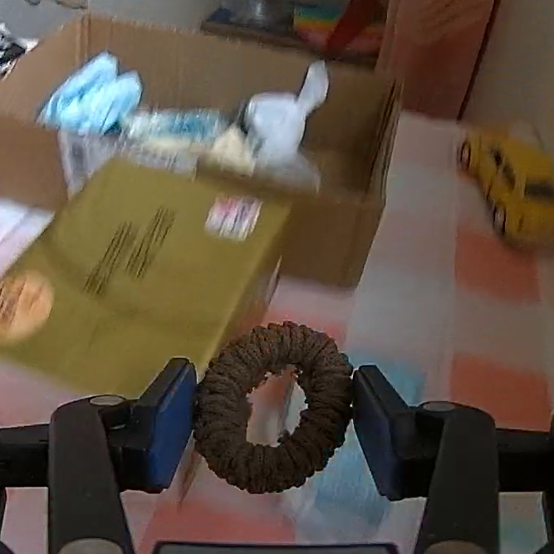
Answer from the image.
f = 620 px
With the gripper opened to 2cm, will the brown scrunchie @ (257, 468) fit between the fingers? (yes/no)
no

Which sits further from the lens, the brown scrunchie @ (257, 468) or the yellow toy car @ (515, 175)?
the yellow toy car

